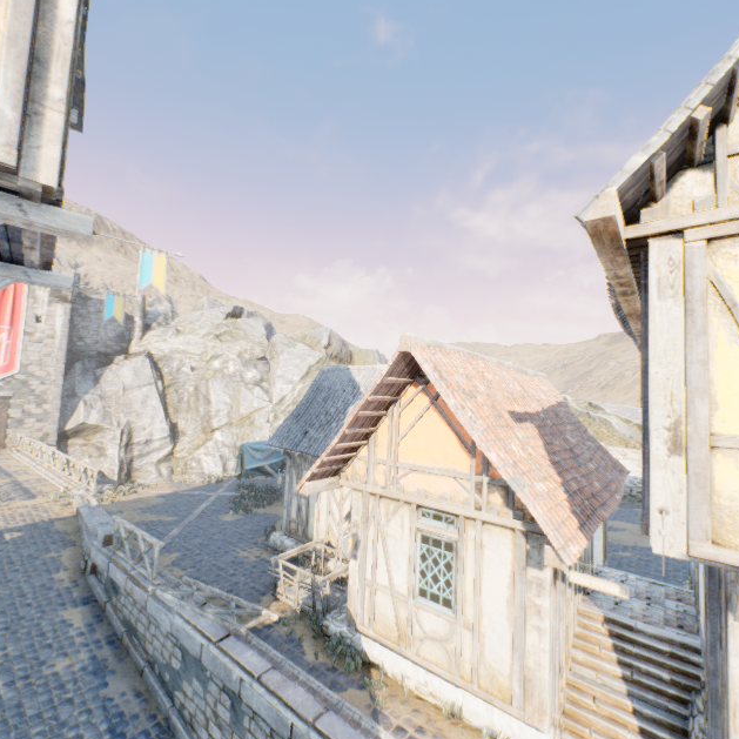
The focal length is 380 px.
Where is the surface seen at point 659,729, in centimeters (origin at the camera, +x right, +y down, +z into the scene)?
(431, 535, 557)

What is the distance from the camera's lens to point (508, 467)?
5.35m

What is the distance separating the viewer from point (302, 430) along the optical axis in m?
13.0

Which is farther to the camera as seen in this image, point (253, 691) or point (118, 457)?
point (118, 457)

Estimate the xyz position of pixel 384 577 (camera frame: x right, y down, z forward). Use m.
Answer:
(0.31, 4.23, 7.62)

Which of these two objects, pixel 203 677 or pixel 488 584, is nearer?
pixel 488 584

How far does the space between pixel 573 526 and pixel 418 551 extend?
2.96m

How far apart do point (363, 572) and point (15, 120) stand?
27.6 feet

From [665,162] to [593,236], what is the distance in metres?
0.79

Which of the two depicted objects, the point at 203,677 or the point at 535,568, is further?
the point at 203,677

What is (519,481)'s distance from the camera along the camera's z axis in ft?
17.5

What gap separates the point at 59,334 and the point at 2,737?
31568mm

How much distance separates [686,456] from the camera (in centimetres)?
342

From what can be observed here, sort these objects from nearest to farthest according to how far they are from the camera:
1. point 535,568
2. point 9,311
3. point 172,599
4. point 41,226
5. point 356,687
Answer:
point 41,226
point 535,568
point 356,687
point 172,599
point 9,311

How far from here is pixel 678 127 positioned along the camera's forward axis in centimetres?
306

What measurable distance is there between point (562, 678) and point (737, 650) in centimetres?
327

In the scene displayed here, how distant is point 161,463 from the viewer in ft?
110

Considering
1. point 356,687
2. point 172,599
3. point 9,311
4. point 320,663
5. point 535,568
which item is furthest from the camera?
point 9,311

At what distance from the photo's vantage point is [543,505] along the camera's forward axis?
5.13 metres

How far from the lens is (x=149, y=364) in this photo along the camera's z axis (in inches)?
1436

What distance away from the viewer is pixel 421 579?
7.11 metres

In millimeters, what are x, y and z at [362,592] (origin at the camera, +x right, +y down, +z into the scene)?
(-149, 4694, 7878)

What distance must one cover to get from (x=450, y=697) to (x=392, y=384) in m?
5.42
